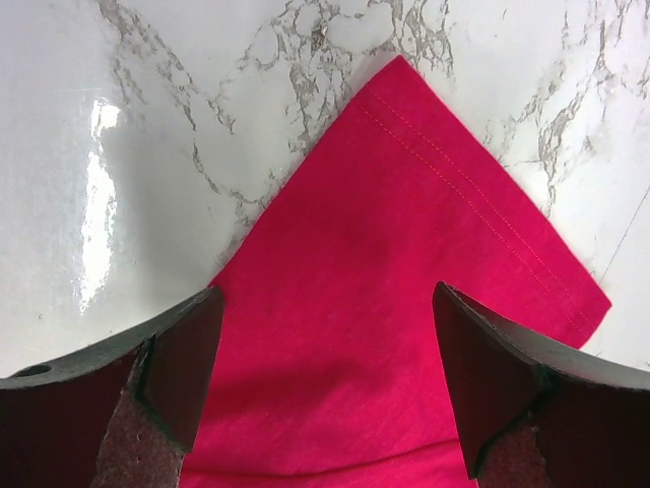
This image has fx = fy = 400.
**Please say distance from gripper finger tip until the marble. (Unit: cm) Roughly is fine.**
Roughly 8 centimeters

**Please say distance from gripper finger tip until the red cloth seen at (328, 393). (Unit: cm) Roughly is fine.**
Roughly 6 centimeters

